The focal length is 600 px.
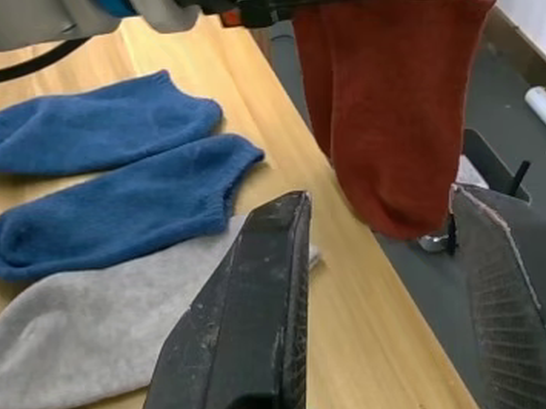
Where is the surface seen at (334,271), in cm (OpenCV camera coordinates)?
(3.8, 4.0, 37.3)

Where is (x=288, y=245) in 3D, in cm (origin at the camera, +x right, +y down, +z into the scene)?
(0.2, 0.5, 7.9)

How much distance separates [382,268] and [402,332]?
0.139 ft

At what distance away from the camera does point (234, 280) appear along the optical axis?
0.245 ft

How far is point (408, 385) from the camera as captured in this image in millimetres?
327

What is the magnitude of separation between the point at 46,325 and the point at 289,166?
0.18 metres

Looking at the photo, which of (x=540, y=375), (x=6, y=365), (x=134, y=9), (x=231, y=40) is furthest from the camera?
(x=231, y=40)

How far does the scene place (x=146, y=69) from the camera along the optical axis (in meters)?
0.51

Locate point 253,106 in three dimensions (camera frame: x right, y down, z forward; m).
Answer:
(-0.015, -0.077, 0.472)

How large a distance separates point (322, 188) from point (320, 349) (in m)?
0.12

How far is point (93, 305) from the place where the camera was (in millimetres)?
361

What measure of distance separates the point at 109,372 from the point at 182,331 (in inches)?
11.39

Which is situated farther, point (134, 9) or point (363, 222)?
point (363, 222)

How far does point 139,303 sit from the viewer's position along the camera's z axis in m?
0.36

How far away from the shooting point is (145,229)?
1.288 ft

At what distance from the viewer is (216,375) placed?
0.211 ft

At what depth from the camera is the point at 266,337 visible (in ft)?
0.22

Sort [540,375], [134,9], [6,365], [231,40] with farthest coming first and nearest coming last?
[231,40] > [6,365] > [134,9] > [540,375]

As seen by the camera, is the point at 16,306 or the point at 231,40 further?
the point at 231,40

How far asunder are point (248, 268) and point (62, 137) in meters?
0.41

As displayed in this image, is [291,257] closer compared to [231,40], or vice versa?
[291,257]

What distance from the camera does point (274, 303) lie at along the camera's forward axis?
0.231 feet
